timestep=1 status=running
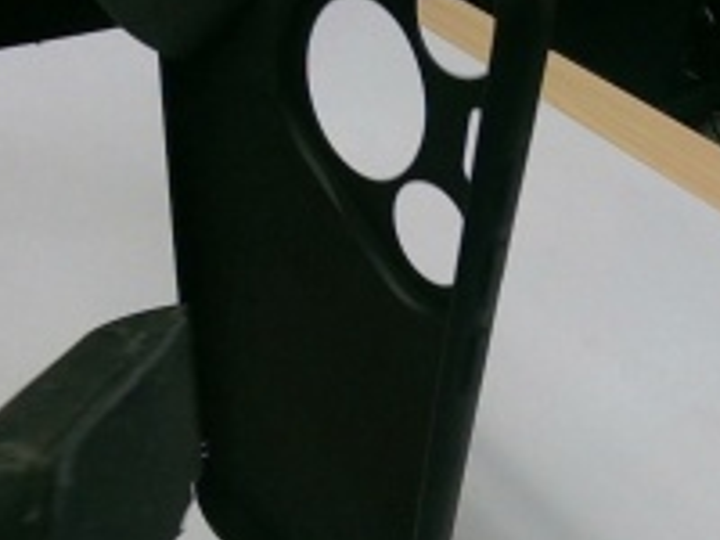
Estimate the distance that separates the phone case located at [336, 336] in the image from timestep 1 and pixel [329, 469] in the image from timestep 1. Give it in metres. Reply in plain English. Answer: Estimated: 0.03 m.
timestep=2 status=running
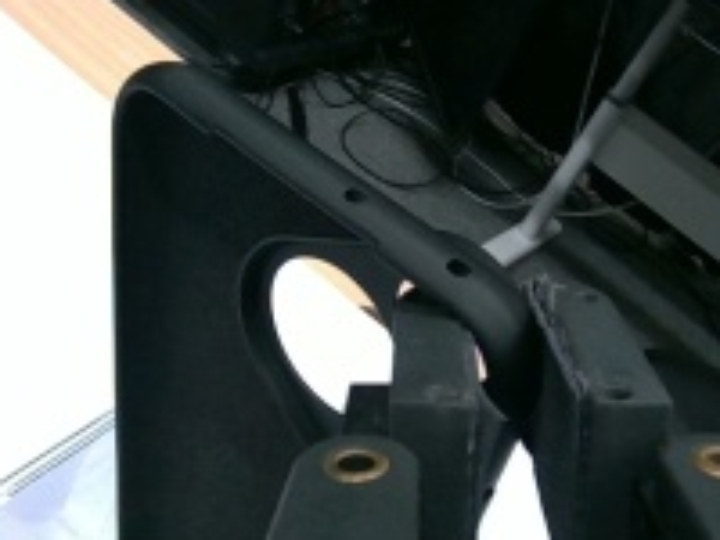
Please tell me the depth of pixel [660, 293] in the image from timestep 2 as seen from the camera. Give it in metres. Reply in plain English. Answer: Estimated at 1.78 m.
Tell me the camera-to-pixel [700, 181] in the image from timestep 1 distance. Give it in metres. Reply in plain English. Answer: I'd estimate 0.48 m.
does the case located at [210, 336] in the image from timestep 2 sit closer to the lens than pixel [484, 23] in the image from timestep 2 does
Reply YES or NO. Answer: YES
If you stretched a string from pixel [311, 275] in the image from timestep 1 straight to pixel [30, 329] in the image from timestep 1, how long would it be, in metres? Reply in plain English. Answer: I'd say 0.23 m.
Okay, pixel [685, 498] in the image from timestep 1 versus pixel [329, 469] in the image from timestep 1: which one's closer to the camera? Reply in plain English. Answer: Pixel [329, 469] in the image from timestep 1 is nearer.
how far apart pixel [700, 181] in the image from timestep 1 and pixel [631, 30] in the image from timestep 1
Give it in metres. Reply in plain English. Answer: The distance is about 1.23 m.
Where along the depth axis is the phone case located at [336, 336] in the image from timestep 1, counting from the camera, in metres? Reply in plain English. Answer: About 0.14 m.
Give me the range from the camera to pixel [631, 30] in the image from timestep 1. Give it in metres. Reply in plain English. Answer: It's roughly 1.57 m from the lens.
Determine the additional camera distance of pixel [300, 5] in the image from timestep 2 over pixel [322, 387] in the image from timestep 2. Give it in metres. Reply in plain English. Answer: 1.40 m, approximately.
